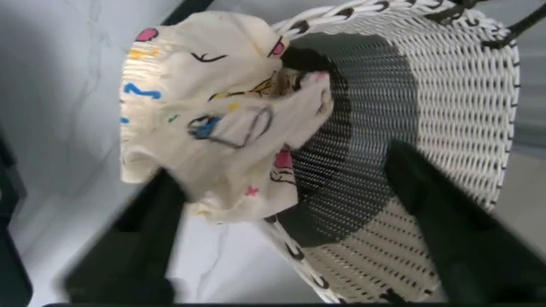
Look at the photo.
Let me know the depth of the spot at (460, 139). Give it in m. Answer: 0.493 m.
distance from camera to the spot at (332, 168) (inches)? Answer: 25.9 in.
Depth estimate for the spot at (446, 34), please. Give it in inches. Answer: 13.0 in.
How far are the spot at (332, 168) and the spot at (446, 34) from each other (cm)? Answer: 37.9 cm.
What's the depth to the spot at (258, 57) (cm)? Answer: 16.3 cm.
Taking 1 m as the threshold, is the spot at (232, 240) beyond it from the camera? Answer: No.
